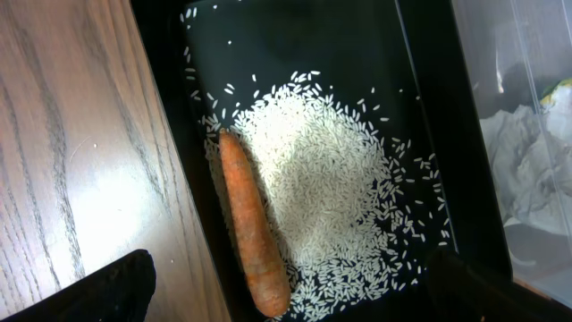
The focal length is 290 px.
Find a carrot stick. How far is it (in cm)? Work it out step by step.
Position in the image: (263, 264)
Opposite edges: (234, 227), (265, 218)
Size in the image = √((265 - 234)² + (227 - 218)²) = 32 px
Real size ≈ 2.1 cm
Distance from the camera = focal length · real size / size in the image = 290 · 2.1 / 32 = 19.0 cm
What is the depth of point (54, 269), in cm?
19.5
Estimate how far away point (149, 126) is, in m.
0.197
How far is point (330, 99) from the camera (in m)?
0.212
